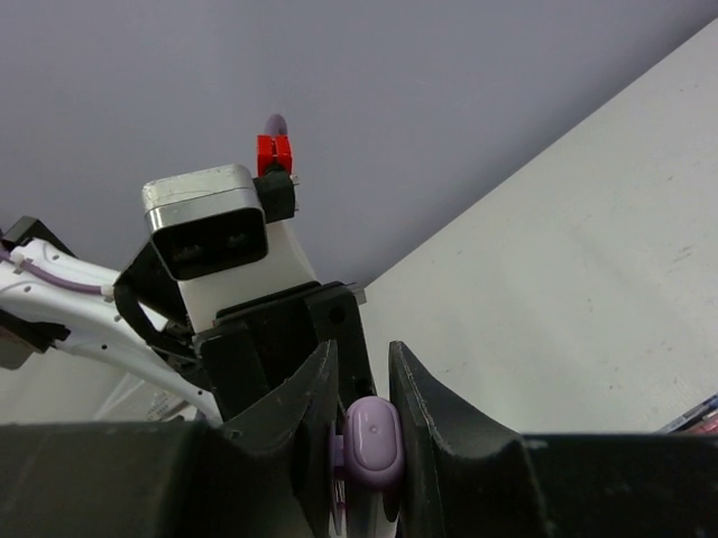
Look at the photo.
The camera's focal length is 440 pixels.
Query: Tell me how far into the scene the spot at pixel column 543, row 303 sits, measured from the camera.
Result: 49.8 cm
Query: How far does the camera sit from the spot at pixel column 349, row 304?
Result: 19.0 cm
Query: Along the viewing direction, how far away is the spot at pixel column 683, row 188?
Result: 46.6 cm
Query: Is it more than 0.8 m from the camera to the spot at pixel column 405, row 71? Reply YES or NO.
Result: NO
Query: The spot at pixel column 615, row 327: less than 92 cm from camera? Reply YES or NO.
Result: YES
